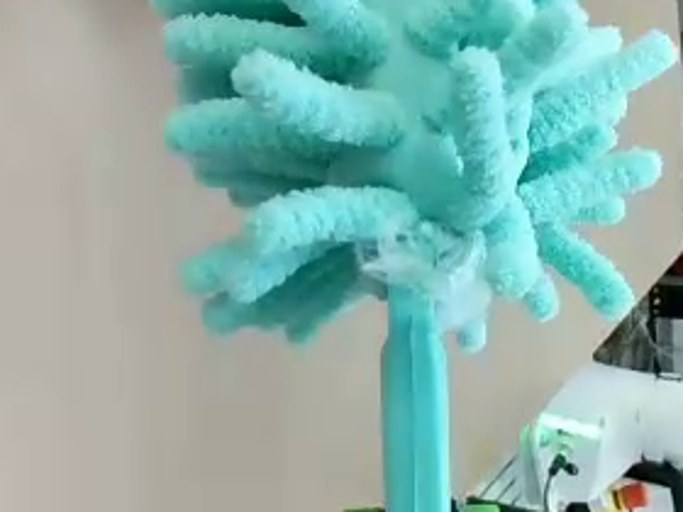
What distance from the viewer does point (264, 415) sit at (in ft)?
1.557

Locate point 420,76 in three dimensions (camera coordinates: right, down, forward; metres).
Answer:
(0.011, -0.025, 0.119)

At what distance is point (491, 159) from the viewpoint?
0.364 ft

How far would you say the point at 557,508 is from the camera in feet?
3.760

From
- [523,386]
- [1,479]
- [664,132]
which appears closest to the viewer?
[1,479]

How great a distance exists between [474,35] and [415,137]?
0.053 feet

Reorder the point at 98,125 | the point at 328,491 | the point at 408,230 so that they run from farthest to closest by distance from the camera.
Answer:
the point at 328,491, the point at 98,125, the point at 408,230

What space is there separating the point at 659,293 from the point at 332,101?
2.184 m

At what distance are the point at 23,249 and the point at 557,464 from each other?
0.859 m

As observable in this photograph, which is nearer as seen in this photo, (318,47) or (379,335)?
(318,47)

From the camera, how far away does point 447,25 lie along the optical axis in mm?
116

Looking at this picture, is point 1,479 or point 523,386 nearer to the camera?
point 1,479

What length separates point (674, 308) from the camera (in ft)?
7.033

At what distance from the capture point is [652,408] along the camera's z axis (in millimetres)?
1019

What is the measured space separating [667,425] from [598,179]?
0.962 meters

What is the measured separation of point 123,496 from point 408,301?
31.0 cm

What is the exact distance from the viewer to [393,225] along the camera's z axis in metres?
0.116

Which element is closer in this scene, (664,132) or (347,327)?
(347,327)

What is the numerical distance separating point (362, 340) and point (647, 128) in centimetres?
57.2

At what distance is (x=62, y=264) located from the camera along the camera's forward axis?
364mm

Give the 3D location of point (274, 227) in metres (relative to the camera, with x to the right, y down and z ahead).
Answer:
(-0.008, -0.004, 0.109)

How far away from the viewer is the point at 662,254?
103.8 cm

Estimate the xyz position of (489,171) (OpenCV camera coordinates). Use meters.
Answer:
(0.019, -0.011, 0.112)
